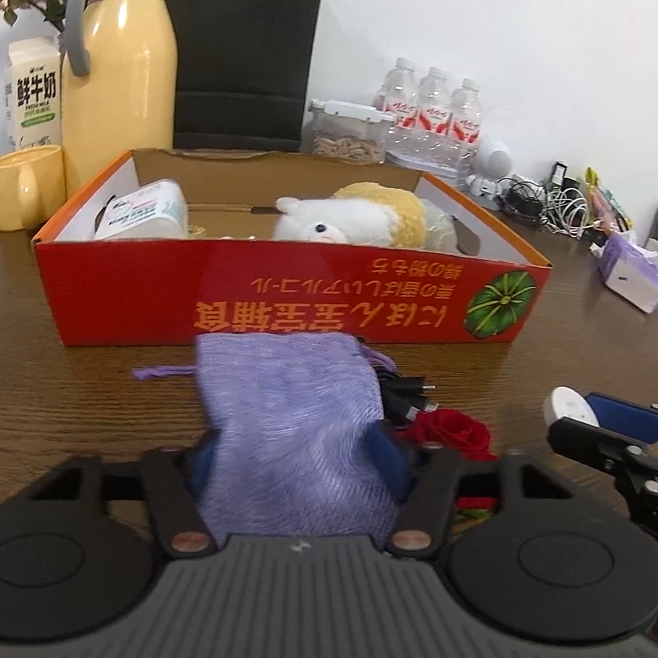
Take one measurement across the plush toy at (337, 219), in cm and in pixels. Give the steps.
Physical size ≈ 8.4 cm
Opposite edges: (280, 216), (398, 224)
Size in pixels = sqrt((398 - 280)^2 + (224 - 216)^2) = 118 px
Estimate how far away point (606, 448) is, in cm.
12.4
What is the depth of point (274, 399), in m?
0.17
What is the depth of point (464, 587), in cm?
4.5
